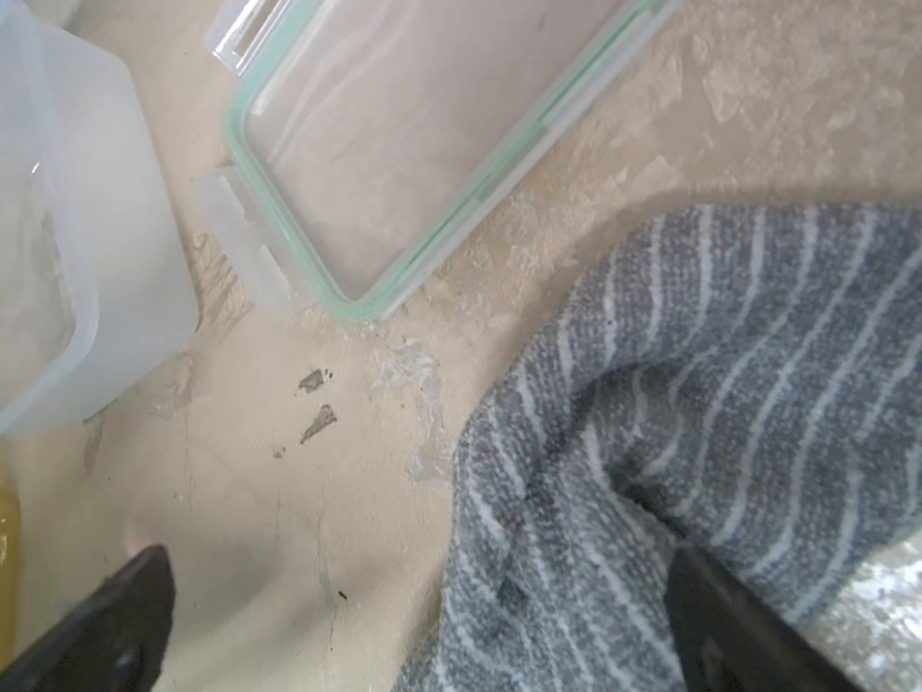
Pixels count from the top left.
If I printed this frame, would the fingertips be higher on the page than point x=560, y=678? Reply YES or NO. YES
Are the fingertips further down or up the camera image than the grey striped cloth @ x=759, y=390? down
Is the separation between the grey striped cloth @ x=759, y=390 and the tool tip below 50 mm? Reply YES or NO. NO
